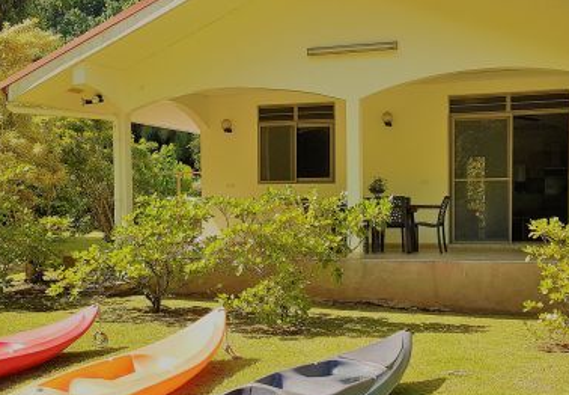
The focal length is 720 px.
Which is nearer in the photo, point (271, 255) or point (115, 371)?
point (115, 371)

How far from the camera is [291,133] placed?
43.3 feet

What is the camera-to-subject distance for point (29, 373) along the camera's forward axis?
629 centimetres

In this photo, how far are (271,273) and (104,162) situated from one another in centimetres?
934

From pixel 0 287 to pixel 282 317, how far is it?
4621 mm

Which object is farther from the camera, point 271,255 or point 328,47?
point 328,47

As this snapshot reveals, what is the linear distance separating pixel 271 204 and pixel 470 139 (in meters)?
5.31

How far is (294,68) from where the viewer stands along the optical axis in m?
10.2

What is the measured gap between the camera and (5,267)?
33.8 ft

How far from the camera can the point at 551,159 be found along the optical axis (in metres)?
12.0

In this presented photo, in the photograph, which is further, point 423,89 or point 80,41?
point 423,89

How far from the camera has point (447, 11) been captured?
960 cm

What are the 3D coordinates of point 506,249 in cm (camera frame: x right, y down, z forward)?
(356, 83, 1135)

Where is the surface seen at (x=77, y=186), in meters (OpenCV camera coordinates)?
(-5.02, -0.26, 17.58)

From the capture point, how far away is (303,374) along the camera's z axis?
16.4 ft

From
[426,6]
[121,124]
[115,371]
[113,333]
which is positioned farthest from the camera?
[121,124]

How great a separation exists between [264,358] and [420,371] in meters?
1.49

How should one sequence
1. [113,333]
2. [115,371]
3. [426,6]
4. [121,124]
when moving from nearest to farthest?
[115,371] → [113,333] → [426,6] → [121,124]

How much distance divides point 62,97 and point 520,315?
7.55 meters

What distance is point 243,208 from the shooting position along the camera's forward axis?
827cm

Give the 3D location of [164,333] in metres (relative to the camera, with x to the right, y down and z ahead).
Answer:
(-1.31, 1.50, 7.82)

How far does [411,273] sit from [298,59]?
11.1 feet

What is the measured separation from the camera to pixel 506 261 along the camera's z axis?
931cm
